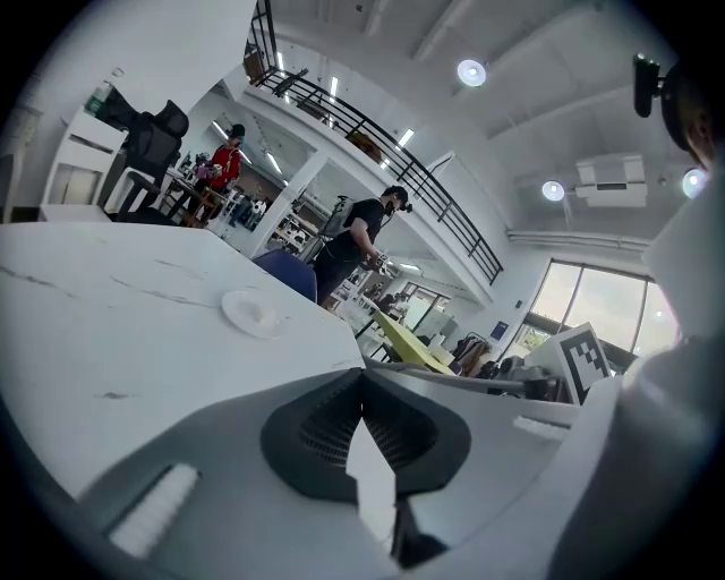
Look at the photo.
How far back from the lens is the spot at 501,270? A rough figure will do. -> 4.3 metres.
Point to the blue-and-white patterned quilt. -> Not found.
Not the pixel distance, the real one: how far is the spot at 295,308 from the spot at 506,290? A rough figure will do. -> 5.3 metres.
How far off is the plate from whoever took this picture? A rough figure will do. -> 0.3 metres.
